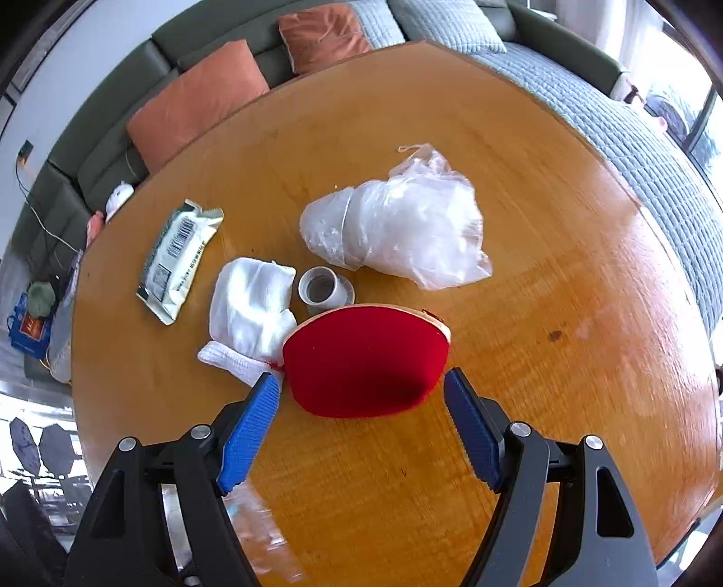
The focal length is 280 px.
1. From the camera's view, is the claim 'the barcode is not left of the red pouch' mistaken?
yes
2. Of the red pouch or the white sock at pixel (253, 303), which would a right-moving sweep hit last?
the red pouch
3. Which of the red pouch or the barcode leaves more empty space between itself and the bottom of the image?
the barcode
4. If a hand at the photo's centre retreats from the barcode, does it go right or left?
right
